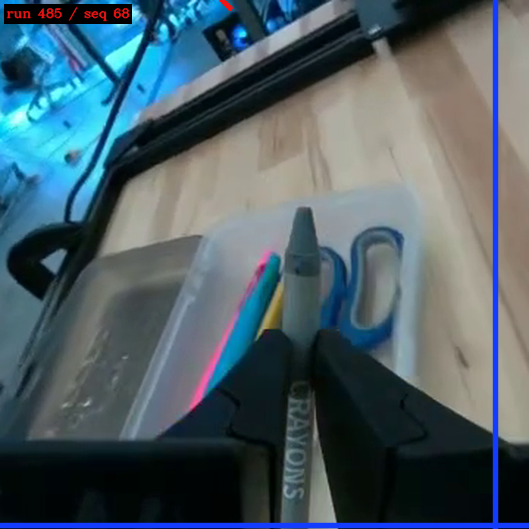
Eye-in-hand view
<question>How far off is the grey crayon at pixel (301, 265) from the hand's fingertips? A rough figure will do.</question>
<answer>around 2 cm</answer>
